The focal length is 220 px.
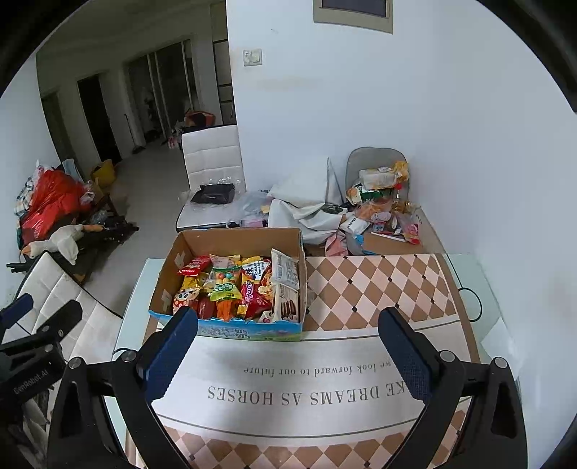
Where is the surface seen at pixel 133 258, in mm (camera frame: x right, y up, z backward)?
(-1253, -116, -1525)

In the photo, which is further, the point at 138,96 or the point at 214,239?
the point at 138,96

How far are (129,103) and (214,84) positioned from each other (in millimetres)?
1787

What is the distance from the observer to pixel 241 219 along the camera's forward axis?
1109 millimetres

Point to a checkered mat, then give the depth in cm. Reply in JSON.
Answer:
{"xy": [379, 289], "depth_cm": 53.3}

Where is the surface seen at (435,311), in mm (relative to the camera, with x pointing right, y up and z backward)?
(390, -176, -470)

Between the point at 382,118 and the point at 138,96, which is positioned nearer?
the point at 382,118

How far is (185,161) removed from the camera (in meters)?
1.258

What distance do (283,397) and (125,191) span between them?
9.927 ft

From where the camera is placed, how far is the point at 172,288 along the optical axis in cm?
49.3

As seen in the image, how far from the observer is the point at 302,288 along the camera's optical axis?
47.5 cm

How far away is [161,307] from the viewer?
43.8cm

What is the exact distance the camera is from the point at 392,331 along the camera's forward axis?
0.303 ft

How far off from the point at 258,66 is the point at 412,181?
0.994 metres

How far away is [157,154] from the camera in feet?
10.012

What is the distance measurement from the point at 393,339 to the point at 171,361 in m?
0.101

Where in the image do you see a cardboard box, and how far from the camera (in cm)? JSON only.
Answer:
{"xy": [170, 274], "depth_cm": 49.0}

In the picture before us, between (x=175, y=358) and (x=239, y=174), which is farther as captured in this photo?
(x=239, y=174)

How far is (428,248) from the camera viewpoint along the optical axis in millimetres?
906
